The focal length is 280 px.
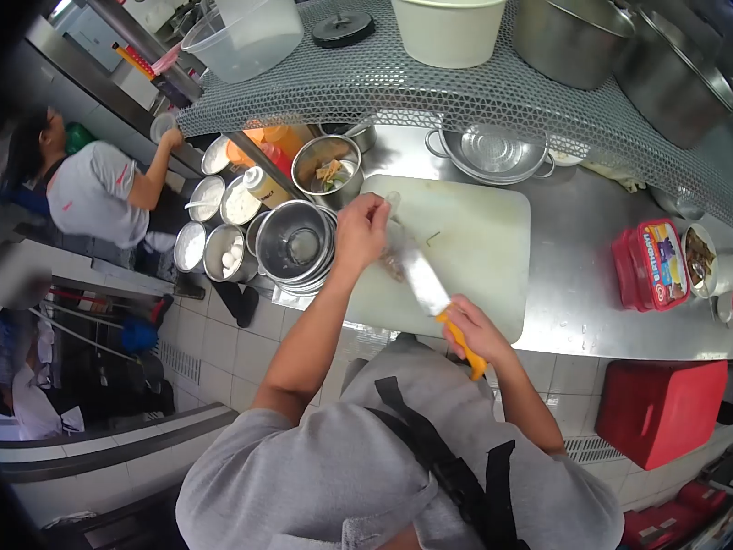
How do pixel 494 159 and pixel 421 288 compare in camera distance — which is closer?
pixel 421 288

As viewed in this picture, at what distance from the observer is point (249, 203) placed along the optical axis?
71.4 centimetres

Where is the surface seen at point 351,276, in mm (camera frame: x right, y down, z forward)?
(-19, 2, 377)

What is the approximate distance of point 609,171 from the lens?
0.515 meters

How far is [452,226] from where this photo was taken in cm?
57.6

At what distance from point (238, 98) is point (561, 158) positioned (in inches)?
28.78

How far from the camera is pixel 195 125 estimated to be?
0.290 meters

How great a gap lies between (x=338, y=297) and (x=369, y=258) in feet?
0.217

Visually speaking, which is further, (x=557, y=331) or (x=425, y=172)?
(x=425, y=172)

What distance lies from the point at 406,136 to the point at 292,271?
48.0 centimetres

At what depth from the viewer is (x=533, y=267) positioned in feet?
1.843

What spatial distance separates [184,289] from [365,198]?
5.696 ft

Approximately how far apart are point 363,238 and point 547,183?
536mm

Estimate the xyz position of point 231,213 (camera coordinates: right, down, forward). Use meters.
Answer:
(-0.383, -0.171, 0.722)

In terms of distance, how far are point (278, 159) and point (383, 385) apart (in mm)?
542

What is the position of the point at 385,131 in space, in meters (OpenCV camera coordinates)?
(0.046, -0.405, 0.726)

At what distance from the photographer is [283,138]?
2.010 ft

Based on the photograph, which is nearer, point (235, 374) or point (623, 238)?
point (623, 238)

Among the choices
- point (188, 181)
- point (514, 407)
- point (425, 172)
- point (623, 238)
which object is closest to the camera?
point (514, 407)

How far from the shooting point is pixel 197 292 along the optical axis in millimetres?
1663

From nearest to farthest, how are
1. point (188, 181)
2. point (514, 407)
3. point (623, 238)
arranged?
point (514, 407), point (623, 238), point (188, 181)

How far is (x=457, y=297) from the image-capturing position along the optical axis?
0.458 meters

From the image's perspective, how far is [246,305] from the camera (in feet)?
5.001
